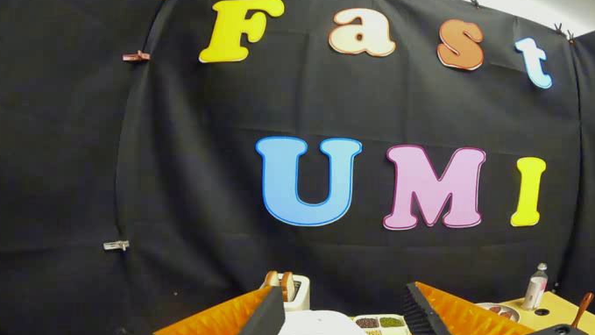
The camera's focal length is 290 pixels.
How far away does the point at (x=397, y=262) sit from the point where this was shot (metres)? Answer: It's about 0.810 metres away.
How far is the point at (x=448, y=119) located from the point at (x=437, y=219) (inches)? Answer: Approximately 14.7 inches.
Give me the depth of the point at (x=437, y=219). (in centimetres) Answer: I'd estimate 79.2 centimetres.
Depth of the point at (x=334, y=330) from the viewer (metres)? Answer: Around 0.476 metres.
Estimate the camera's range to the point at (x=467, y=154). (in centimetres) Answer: Somewhere near 77.8 centimetres.
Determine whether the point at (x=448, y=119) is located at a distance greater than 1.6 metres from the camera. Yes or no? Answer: no
